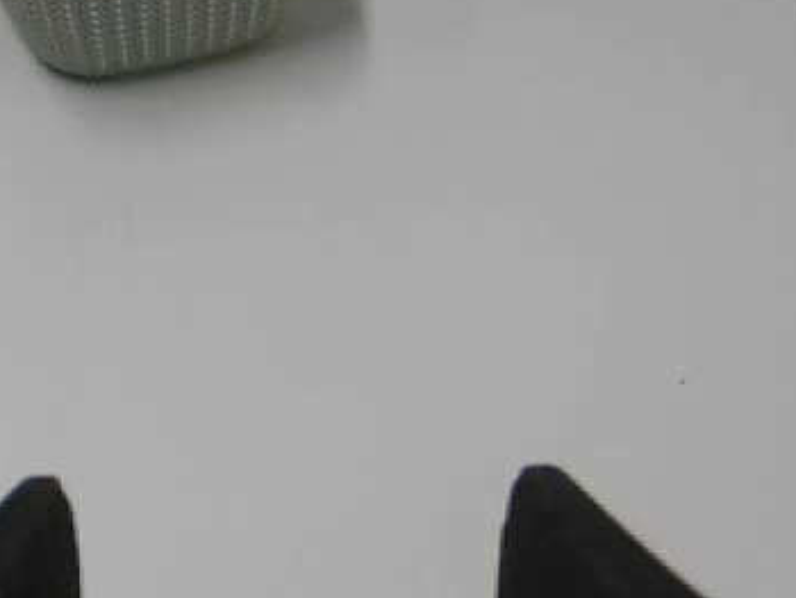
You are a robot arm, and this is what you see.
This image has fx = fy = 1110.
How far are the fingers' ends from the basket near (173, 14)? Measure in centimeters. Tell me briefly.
Around 39 cm, I'd say.

